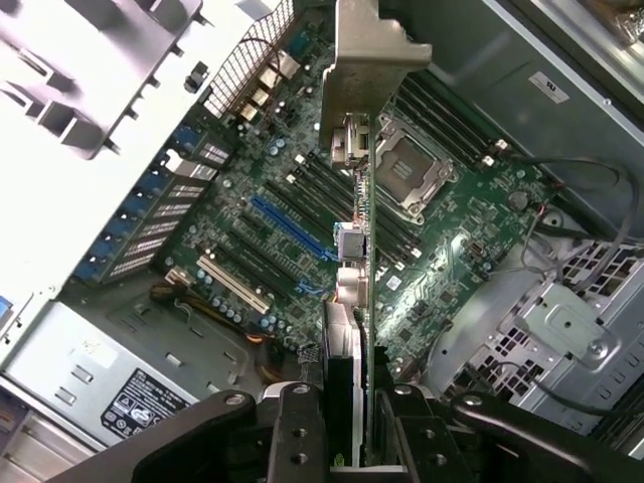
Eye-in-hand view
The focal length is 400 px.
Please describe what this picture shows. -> The picture shows a black gripper holding an expansion card edge-on above the open interior of a computer case, where a circuit board, slots and cables are visible.
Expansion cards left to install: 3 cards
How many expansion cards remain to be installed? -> There are 3 cards left to install.
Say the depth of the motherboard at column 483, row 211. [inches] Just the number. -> 16.1
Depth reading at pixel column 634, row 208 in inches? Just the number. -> 12.6
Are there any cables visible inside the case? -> Yes, cables are visible inside the case.
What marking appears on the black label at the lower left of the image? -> The black label bears white printed text and symbols.
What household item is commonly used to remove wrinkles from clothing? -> An iron is commonly used to remove wrinkles from clothing.
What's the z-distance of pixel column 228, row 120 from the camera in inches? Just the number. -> 14.4
